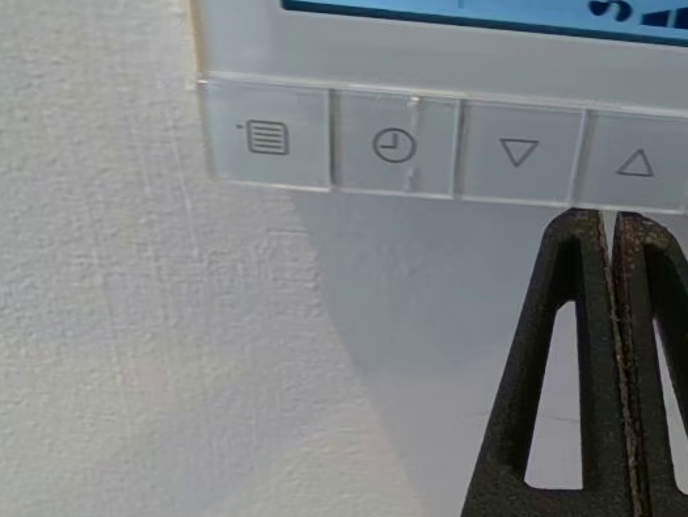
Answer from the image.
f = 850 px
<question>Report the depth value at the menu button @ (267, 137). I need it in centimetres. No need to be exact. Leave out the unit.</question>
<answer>11</answer>
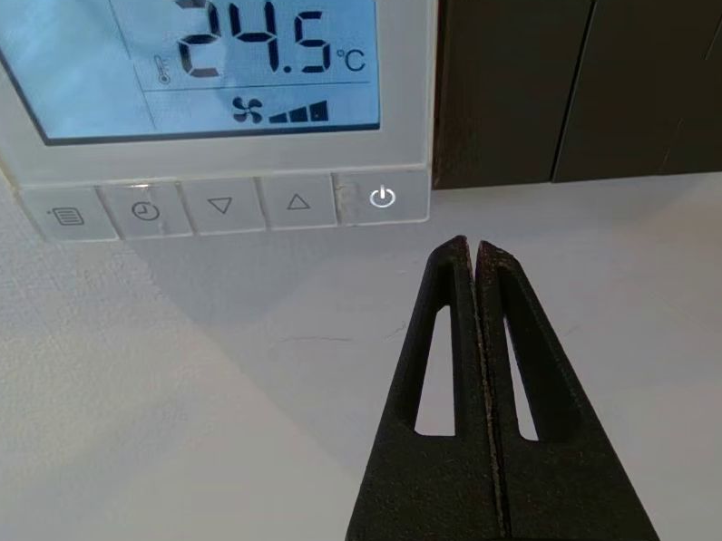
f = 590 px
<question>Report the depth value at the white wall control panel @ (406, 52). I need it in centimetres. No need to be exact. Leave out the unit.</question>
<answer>11</answer>
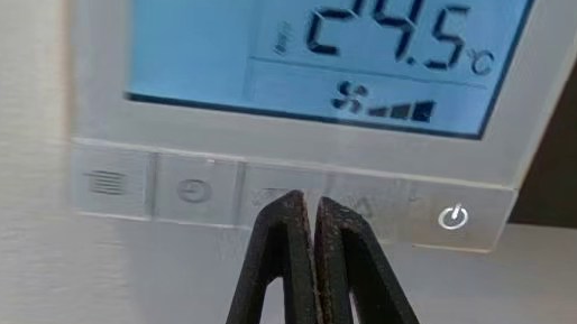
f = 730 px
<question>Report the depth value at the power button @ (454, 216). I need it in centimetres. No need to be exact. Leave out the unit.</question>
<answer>14</answer>
